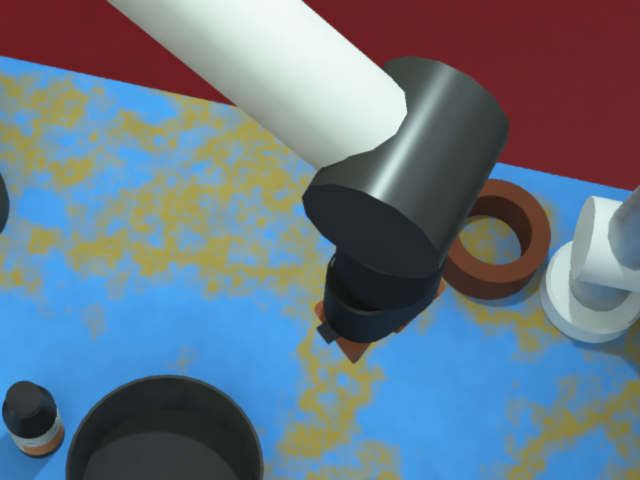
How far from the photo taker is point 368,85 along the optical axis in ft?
2.25

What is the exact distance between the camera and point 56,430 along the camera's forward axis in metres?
1.12

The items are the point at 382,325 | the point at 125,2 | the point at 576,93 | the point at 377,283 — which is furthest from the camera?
the point at 576,93

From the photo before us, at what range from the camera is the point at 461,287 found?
1256 millimetres

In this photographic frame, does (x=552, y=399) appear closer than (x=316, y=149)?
No

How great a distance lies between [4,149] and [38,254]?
12.5 centimetres

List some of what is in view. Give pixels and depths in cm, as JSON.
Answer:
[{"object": "bottle", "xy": [33, 419], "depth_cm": 107.1}]

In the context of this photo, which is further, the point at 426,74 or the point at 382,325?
the point at 382,325

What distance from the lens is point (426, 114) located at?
0.69 meters

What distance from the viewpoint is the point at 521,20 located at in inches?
99.23

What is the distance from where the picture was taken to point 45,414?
3.544 feet

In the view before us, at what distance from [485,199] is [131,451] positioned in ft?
1.42

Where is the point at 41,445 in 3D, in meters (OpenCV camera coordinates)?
(-0.251, 0.185, 1.121)

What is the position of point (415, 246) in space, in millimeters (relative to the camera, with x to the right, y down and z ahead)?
(53, 4, 696)

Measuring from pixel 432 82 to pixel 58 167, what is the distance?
668 mm

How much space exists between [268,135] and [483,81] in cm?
121.3

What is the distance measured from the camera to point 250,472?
116.9cm

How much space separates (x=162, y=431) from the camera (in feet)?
3.86
